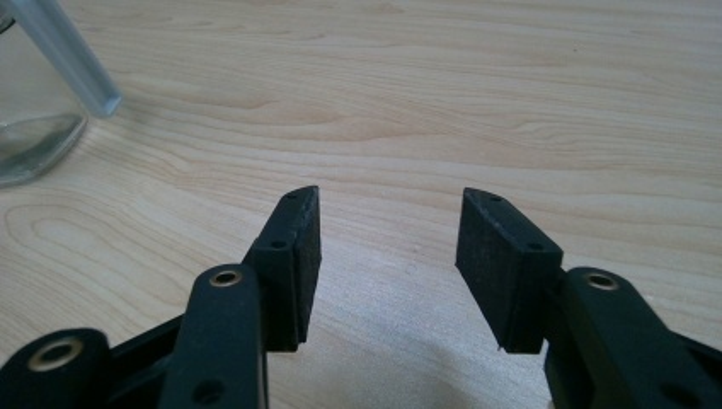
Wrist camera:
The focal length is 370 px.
Of the spot at pixel 429,360 and the spot at pixel 349,271, which one is farther from the camera? That's the spot at pixel 349,271.
Which object, the spot at pixel 538,218 or the spot at pixel 259,145, has more distance to the camera? The spot at pixel 259,145 is more distant.
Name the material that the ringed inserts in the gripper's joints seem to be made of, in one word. Metal
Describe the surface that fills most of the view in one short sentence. It is a light-coloured surface with a wood-grain pattern.
Which one is deeper in the image, the spot seen at 34,138 or the spot seen at 62,51? The spot seen at 34,138 is the farther one.
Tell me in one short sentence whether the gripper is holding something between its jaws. No, there is nothing between the gripper's jaws.
The spot at pixel 494,19 closer than 20 centimetres to the lens? (yes/no) No
